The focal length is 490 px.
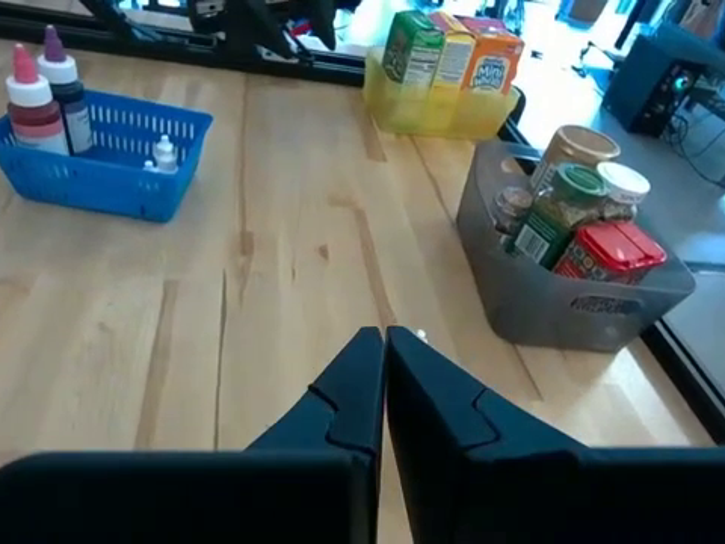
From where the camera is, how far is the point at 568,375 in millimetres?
389

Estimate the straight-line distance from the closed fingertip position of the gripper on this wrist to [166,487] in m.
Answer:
0.08

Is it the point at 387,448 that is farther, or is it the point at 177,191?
the point at 177,191

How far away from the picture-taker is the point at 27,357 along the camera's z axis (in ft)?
0.98

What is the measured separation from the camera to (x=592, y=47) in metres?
3.94

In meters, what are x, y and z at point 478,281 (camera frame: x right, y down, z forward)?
(0.103, 0.009, 0.443)

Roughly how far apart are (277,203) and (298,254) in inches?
2.92

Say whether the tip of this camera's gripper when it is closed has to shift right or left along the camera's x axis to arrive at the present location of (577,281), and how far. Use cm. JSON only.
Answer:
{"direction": "right", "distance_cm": 14.2}

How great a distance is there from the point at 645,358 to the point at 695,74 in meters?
3.46

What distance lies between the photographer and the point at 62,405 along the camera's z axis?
0.28 metres

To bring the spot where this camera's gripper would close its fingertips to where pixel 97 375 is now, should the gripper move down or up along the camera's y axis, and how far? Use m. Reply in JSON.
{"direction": "down", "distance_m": 0.047}

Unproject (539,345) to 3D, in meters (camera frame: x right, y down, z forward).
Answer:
(0.143, 0.059, 0.402)

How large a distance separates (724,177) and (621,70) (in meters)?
0.98

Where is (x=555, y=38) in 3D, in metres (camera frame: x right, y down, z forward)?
(1.691, -2.050, 4.330)

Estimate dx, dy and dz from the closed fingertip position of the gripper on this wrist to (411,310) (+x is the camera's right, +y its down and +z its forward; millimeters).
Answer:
(33, 14, 295)

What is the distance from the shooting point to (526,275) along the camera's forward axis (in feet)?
1.18

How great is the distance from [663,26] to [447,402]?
13.606 feet

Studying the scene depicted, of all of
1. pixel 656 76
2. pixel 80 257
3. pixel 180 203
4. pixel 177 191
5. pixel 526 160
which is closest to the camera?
pixel 80 257

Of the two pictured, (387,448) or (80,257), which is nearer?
(387,448)

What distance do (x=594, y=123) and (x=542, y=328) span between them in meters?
3.35

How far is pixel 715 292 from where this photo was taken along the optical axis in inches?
82.41

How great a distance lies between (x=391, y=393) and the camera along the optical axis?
0.303 feet

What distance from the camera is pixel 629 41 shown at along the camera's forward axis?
3.82 m

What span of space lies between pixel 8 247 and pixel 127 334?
0.418ft

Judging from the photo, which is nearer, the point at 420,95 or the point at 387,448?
the point at 387,448

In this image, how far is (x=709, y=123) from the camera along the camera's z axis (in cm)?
324.3

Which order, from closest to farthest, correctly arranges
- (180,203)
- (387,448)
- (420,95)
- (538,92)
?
(387,448), (180,203), (420,95), (538,92)
